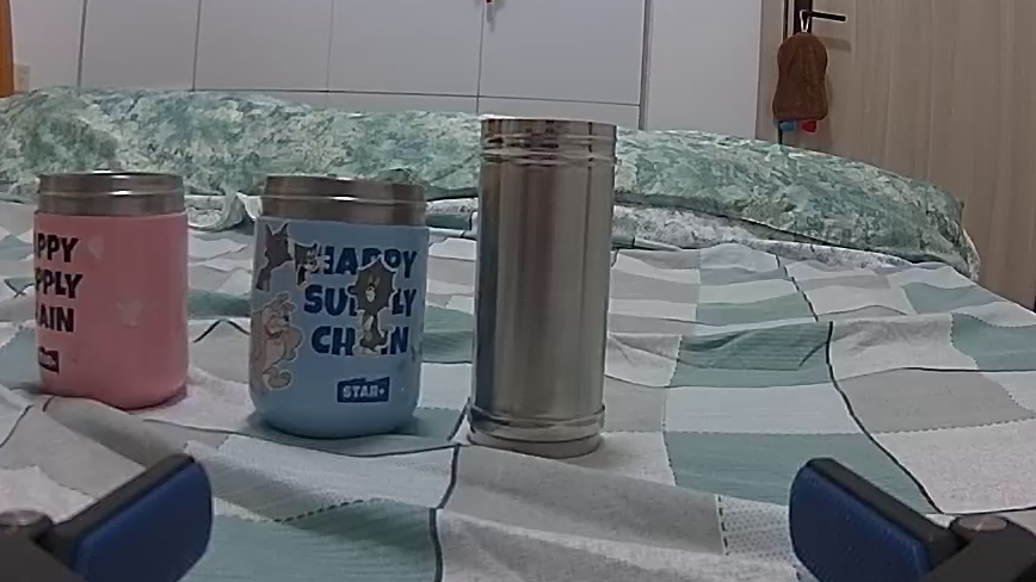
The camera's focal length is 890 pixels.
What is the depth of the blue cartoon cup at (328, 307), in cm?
40.5
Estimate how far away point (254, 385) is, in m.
0.393
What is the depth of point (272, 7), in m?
2.404
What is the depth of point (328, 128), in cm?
130.9
